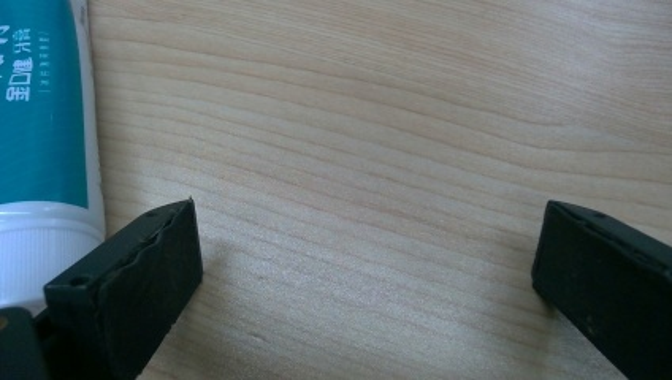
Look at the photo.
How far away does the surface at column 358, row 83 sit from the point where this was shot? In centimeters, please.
12.9 cm

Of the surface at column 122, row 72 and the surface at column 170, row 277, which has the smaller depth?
the surface at column 170, row 277

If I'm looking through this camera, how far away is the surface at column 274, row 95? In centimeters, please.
12.7 cm

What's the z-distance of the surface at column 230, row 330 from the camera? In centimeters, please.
9.1 cm

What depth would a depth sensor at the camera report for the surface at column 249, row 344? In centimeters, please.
9.0 cm

